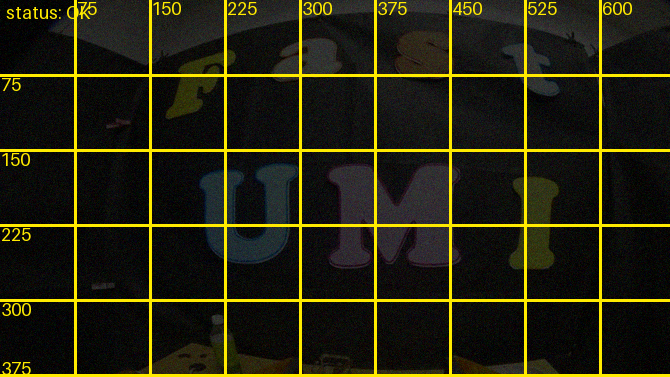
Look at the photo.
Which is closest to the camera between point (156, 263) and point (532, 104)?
Point (532, 104)

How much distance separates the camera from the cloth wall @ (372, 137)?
About 82.0cm

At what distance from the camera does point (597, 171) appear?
About 69.0cm

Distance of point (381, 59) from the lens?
About 87.4cm

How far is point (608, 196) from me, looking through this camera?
About 66.7cm

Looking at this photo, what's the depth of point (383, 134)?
About 81.7cm

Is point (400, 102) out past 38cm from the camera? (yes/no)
Yes

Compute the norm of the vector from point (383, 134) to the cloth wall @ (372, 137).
About 3.2cm

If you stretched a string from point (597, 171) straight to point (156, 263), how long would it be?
About 160.9cm

